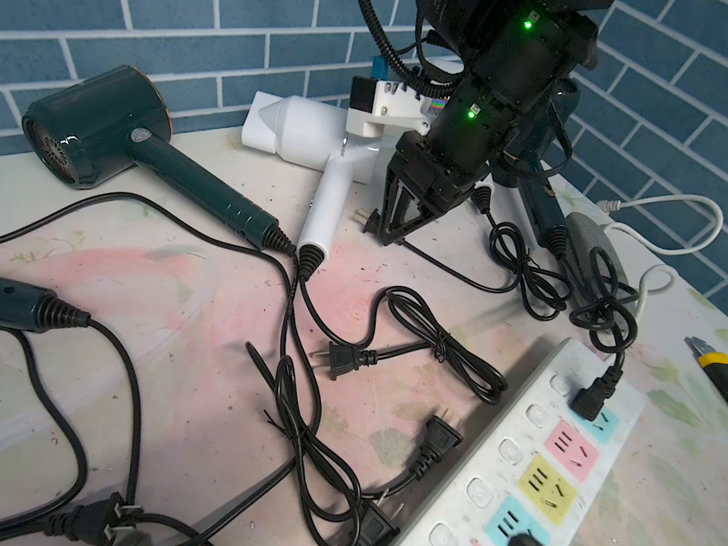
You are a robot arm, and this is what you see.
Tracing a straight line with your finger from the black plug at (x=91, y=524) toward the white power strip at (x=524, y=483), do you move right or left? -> Right
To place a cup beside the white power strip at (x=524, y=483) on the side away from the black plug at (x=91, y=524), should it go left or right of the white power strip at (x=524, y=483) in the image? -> Right
